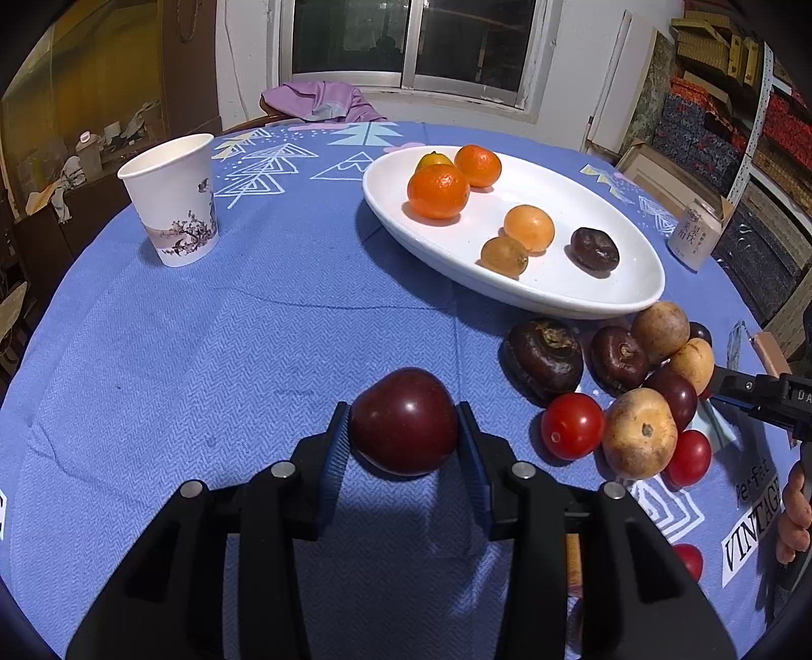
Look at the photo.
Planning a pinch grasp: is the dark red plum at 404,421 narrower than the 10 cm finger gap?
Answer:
Yes.
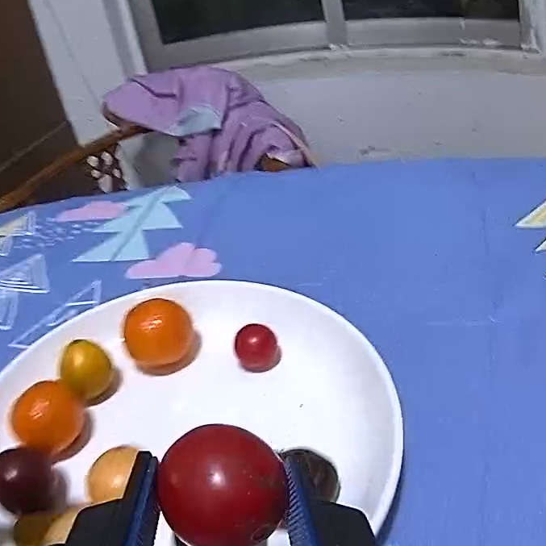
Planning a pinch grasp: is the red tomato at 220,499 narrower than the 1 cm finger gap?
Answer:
No.
